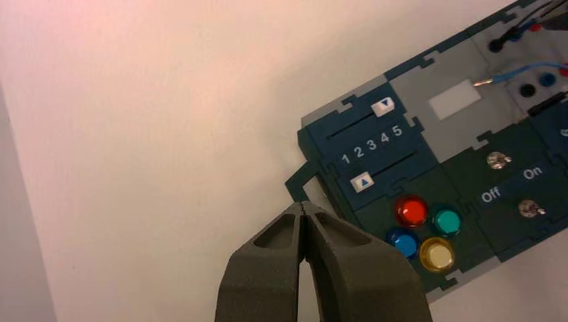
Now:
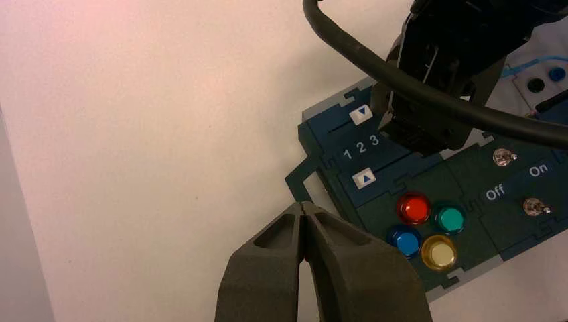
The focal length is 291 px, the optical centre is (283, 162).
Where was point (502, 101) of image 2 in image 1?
[495, 106]
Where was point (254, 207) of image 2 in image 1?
[255, 212]
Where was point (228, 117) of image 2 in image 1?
[229, 124]
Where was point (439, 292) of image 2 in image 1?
[438, 293]
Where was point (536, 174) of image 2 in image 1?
[530, 176]
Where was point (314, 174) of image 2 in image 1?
[313, 178]
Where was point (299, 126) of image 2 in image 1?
[299, 132]
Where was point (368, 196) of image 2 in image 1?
[366, 200]
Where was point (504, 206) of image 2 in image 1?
[499, 208]
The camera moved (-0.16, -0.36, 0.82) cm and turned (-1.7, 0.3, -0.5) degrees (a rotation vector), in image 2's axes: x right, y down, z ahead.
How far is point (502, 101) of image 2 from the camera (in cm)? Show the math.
Same point in image 1: (495, 106)
Lens distortion: small
Without the rotation = (495, 106) rotated by (1.7, -0.3, 0.5) degrees = (494, 99)
Shift in x = 494 - 502 = -8 px, too small to triangulate
Depth by eye ≈ 28.6 cm
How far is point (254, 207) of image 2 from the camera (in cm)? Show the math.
Same point in image 1: (255, 212)
Lens distortion: small
Without the rotation = (255, 212) rotated by (1.7, -0.3, 0.5) degrees = (253, 203)
Shift in y = 203 - 207 = -4 px, too small to triangulate
Depth by eye ≈ 37.8 cm
